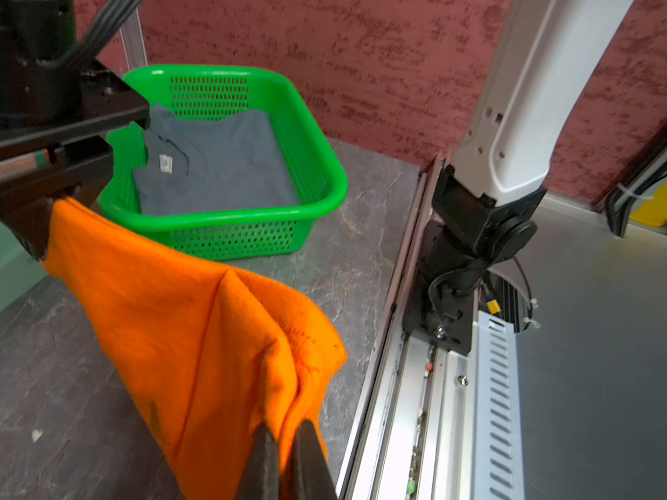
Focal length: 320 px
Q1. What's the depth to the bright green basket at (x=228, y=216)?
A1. In camera coordinates, the bright green basket at (x=228, y=216) has a depth of 29.2 cm.

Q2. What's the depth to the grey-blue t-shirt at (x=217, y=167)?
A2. In camera coordinates, the grey-blue t-shirt at (x=217, y=167) has a depth of 46.7 cm.

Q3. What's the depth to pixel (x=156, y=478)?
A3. In camera coordinates, pixel (x=156, y=478) has a depth of 22.3 cm.

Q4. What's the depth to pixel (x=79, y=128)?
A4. In camera coordinates, pixel (x=79, y=128) has a depth of 12.1 cm.

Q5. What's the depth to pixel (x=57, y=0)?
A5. In camera coordinates, pixel (x=57, y=0) has a depth of 9.3 cm.

